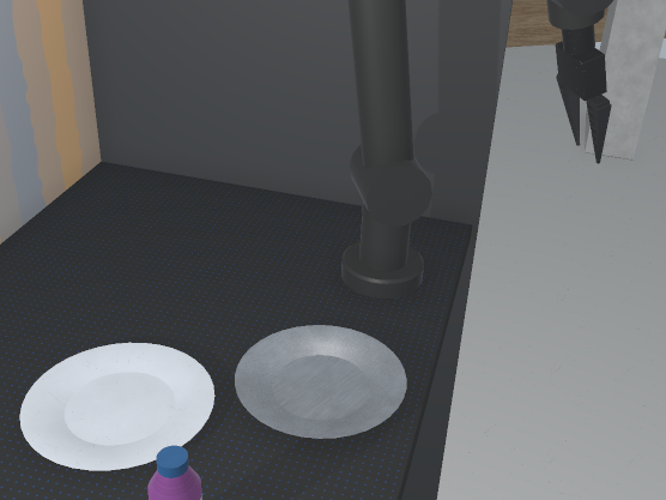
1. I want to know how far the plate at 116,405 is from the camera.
104.7 centimetres
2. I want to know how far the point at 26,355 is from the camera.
112.9 centimetres
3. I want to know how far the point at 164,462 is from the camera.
80.3 centimetres
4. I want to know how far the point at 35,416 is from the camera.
101.5 centimetres
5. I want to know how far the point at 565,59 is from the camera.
117.6 centimetres
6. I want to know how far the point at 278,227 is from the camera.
144.2 centimetres
